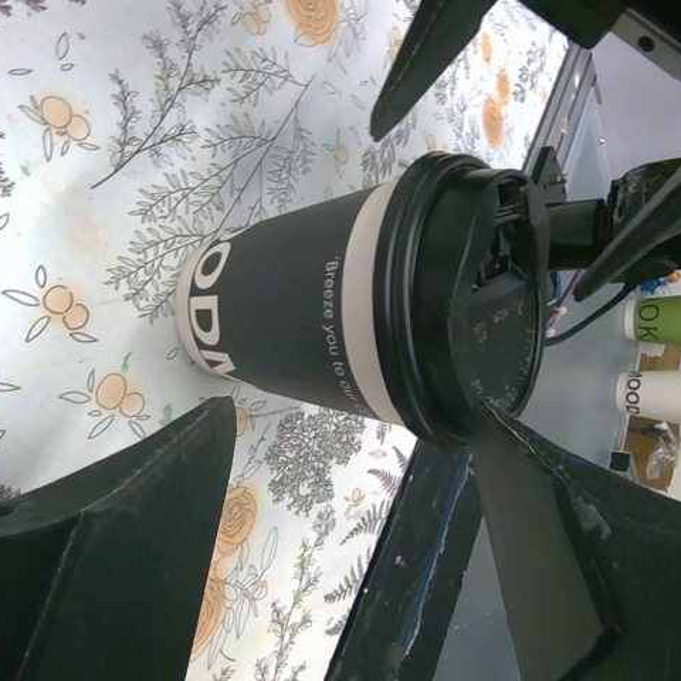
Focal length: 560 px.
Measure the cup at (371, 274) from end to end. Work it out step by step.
Physical size ~ 11.4 cm
Edges: (235, 233), (543, 327)
Apparent size = sqrt((543 - 235)**2 + (327 - 233)**2) = 322 px
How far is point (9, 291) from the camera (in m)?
0.170
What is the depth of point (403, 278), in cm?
13.8
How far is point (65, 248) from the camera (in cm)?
18.4
